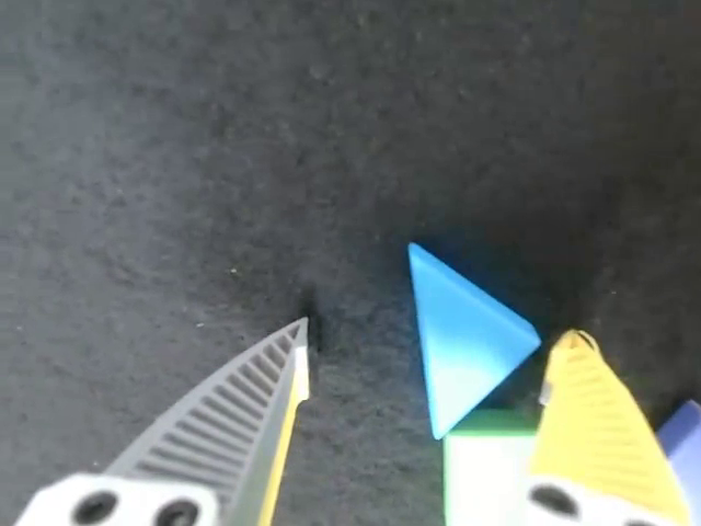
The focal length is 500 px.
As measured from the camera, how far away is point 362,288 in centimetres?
9.8

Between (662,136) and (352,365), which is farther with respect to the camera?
(352,365)

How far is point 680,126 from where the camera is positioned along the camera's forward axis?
0.273 feet

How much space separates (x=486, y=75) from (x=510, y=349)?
50 millimetres

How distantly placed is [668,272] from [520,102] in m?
0.046

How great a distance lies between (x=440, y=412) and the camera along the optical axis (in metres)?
0.101

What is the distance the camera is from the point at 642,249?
95 millimetres

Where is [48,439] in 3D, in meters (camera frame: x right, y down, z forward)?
(-0.067, 0.042, 0.115)

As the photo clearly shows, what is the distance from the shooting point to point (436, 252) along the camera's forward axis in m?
0.095

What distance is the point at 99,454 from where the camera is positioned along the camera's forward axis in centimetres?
11.6

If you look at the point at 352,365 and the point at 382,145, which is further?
the point at 352,365

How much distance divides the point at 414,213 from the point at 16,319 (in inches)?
3.27

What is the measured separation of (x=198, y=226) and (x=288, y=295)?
0.022 metres

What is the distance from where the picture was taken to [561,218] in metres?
0.092

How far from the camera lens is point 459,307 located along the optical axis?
3.70 inches

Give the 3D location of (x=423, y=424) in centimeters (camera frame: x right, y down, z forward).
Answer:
(1.9, 3.8, 11.3)

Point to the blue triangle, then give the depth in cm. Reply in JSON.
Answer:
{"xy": [466, 335], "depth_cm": 9.6}
